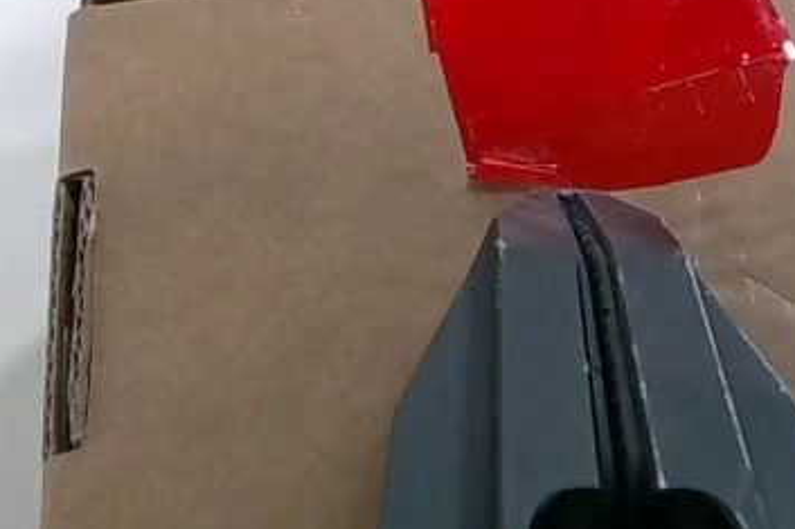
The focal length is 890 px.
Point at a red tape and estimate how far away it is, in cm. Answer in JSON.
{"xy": [615, 50], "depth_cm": 11.8}
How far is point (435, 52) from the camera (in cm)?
11.9
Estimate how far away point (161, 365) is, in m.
0.097
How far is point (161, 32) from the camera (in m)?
0.125
